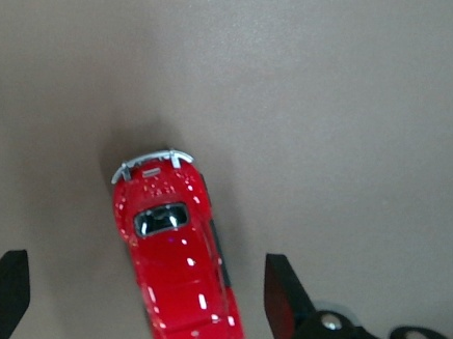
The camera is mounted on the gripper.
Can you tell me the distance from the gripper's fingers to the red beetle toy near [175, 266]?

1.6 centimetres.

